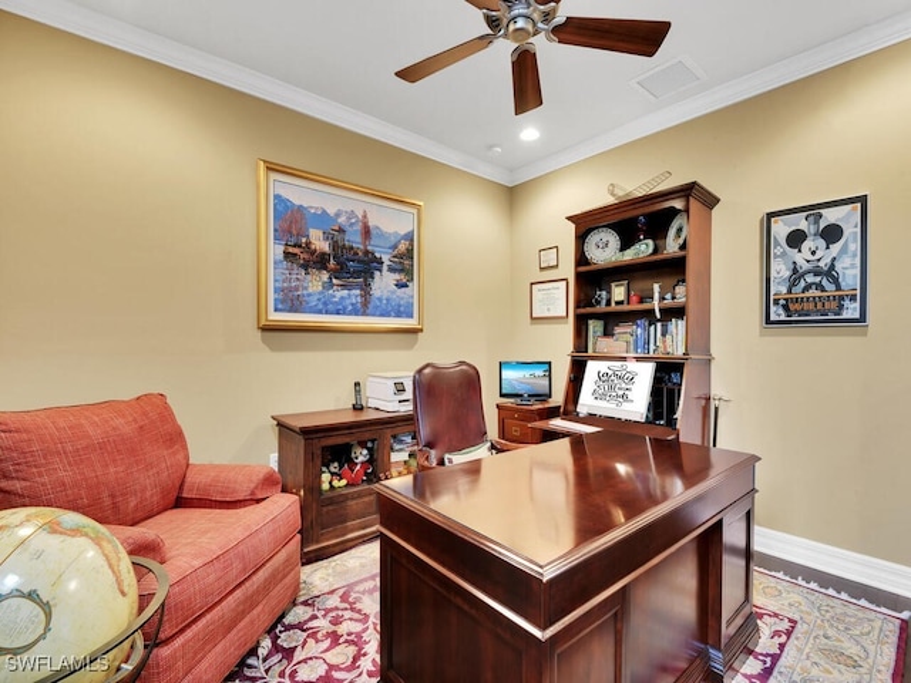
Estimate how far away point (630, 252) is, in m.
2.967
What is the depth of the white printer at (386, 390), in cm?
291.2
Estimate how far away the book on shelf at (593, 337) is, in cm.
326.0
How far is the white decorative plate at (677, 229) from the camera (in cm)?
282.5
